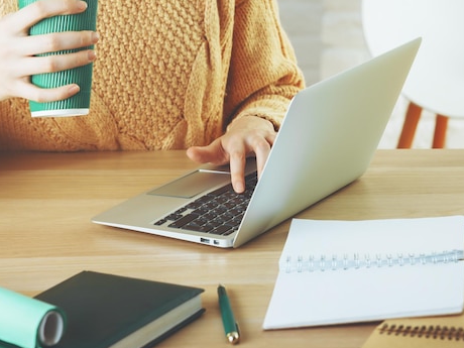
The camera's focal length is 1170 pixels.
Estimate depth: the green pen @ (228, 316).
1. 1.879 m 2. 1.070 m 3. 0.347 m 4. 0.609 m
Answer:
2
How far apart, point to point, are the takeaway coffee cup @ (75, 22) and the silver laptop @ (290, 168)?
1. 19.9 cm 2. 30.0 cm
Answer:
2
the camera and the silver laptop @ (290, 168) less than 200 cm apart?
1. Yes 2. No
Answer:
1
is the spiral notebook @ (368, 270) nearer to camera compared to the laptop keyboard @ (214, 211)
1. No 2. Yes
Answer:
2
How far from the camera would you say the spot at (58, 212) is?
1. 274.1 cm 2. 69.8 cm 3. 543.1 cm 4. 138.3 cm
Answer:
4
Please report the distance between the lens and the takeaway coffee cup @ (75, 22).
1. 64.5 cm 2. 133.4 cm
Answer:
2
